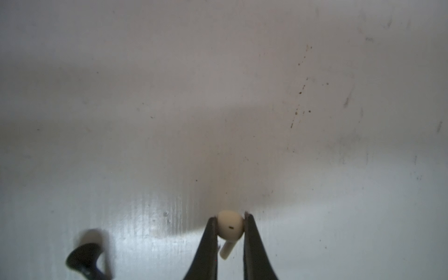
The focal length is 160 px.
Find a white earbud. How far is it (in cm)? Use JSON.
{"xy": [231, 221], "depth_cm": 9.1}
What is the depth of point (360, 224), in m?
0.143
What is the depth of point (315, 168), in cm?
13.2
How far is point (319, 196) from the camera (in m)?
0.134
